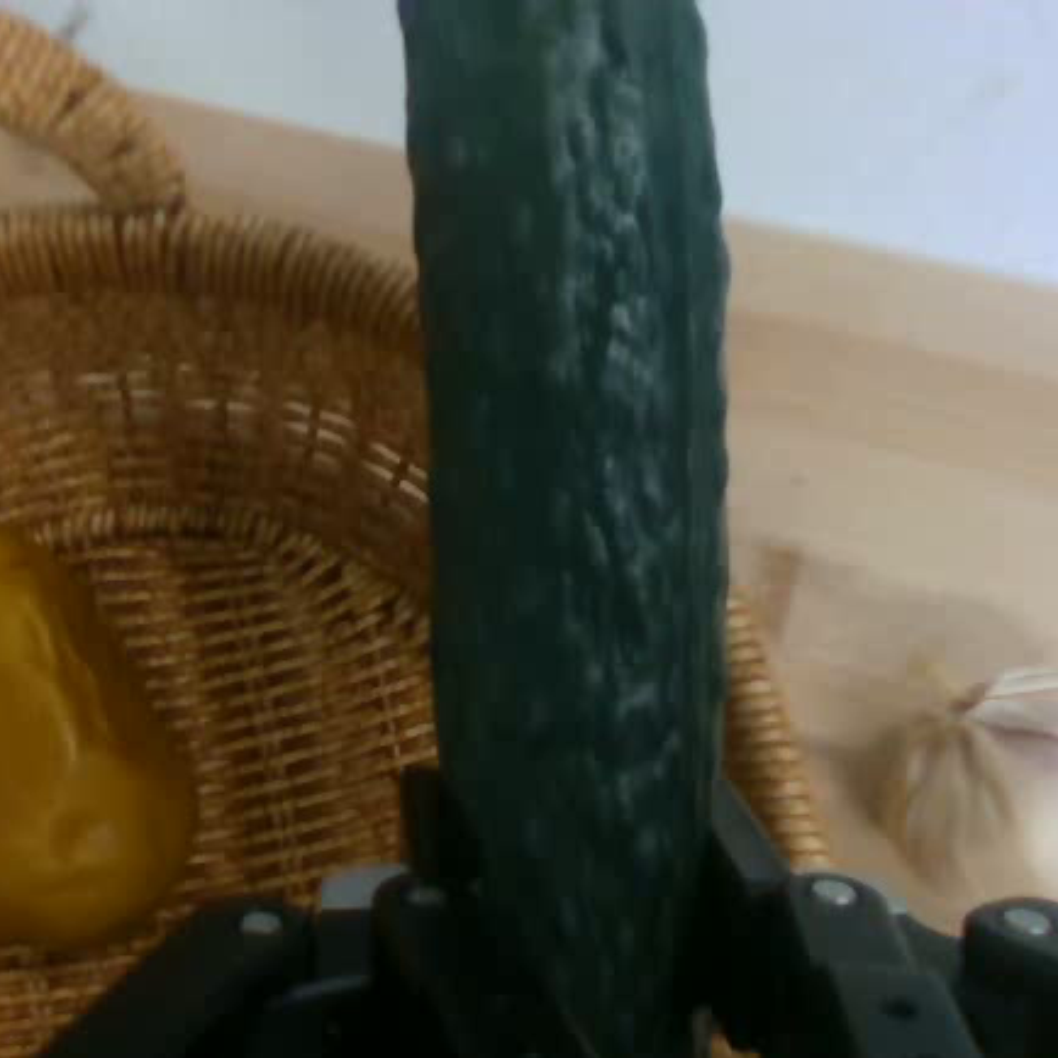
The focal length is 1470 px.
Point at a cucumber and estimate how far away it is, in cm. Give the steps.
Position in the image: (569, 196)
Edges: (434, 541), (722, 526)
Size in the image = sqrt((722 - 434)**2 + (541 - 526)**2) = 288 px
Actual size ~ 2.9 cm
Depth = focal length * actual size / size in the image = 1470 * 2.9 / 288 = 14.8 cm
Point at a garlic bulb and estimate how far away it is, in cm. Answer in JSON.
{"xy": [990, 781], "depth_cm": 26.0}
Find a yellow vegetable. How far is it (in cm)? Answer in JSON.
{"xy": [20, 786], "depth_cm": 27.9}
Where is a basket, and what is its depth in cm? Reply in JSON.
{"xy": [162, 388], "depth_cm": 31.4}
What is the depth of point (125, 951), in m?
0.32
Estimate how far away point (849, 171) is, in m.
0.33
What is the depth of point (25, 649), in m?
0.28
